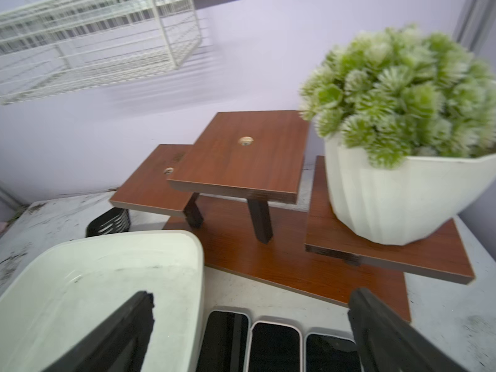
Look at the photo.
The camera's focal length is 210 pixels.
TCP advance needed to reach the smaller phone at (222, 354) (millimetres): 108
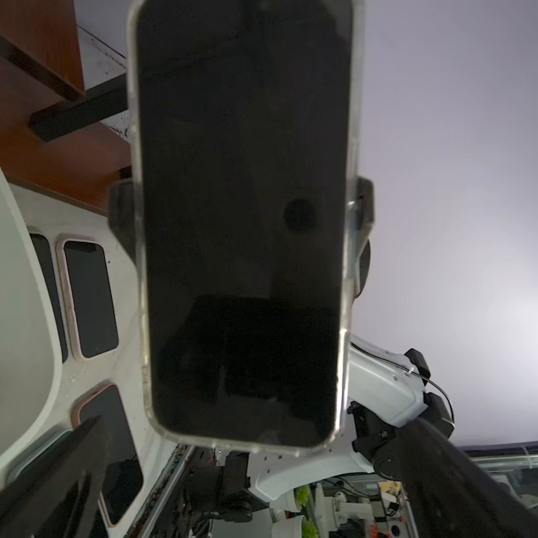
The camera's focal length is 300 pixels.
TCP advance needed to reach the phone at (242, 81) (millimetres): 44
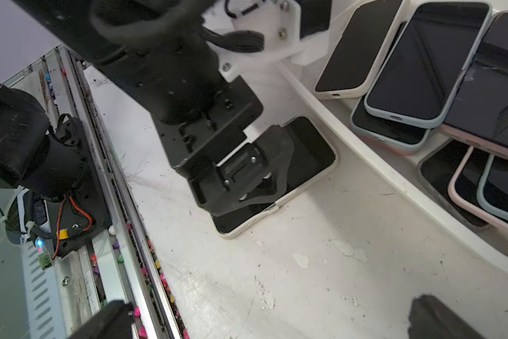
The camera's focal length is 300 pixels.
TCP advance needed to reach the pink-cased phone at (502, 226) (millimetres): 122
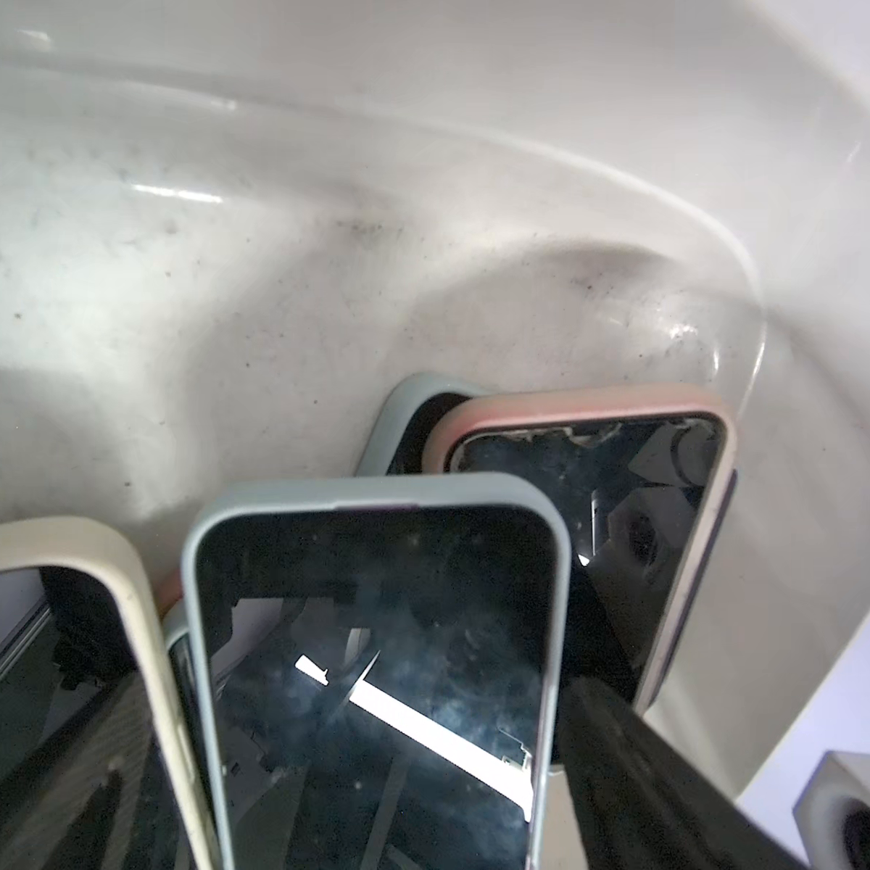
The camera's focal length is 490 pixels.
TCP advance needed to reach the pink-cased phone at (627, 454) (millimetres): 43
